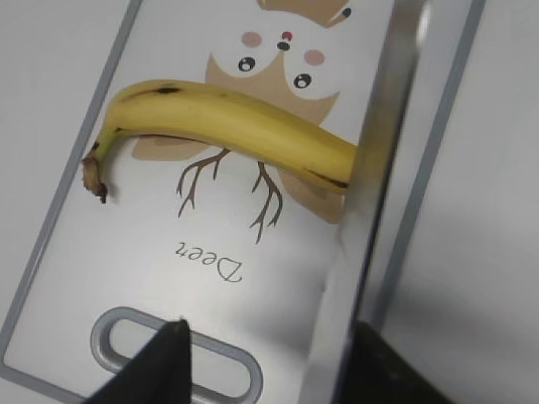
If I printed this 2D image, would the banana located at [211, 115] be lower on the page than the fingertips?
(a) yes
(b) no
(b)
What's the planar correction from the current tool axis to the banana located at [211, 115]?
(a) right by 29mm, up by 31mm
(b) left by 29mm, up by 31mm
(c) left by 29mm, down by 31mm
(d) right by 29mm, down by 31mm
(b)
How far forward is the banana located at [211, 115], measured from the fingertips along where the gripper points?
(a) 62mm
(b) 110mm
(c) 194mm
(c)
